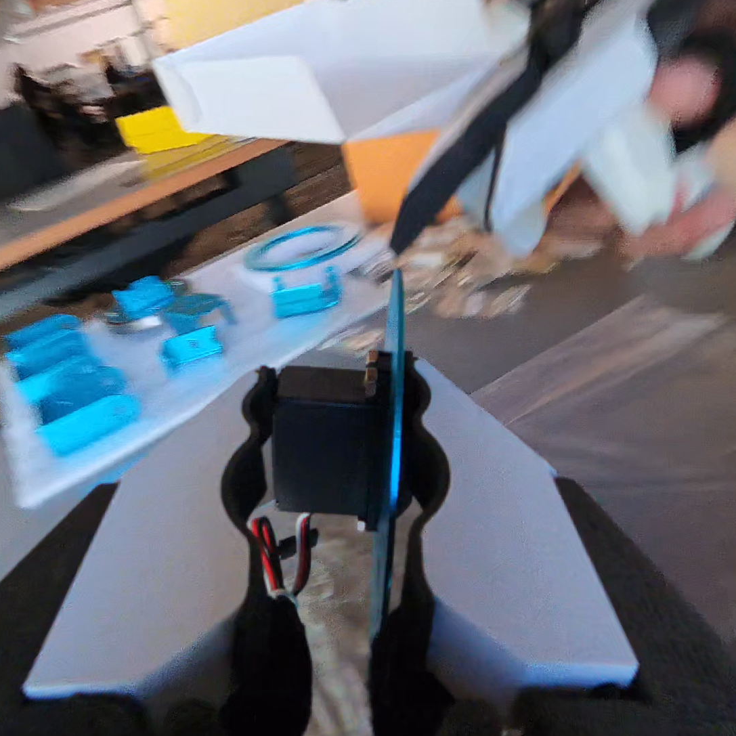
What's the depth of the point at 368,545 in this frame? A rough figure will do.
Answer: 25 centimeters
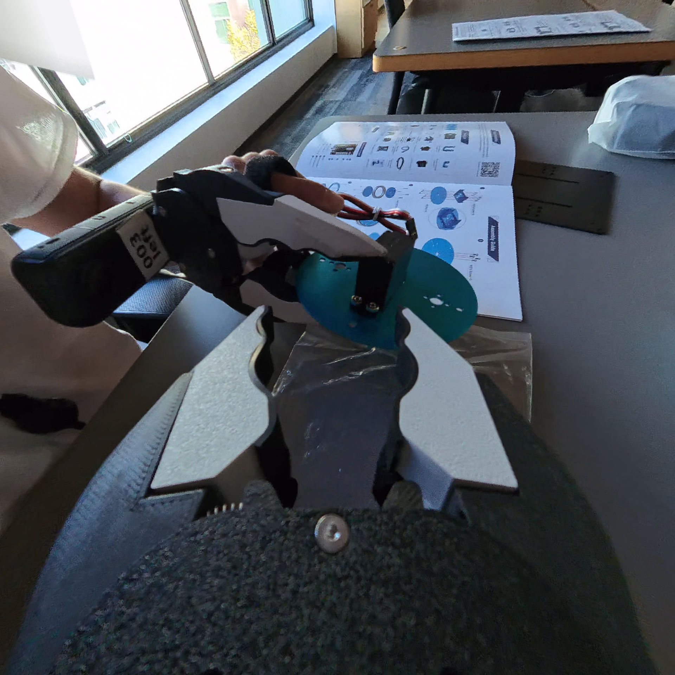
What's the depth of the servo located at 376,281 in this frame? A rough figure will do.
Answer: 16 centimeters
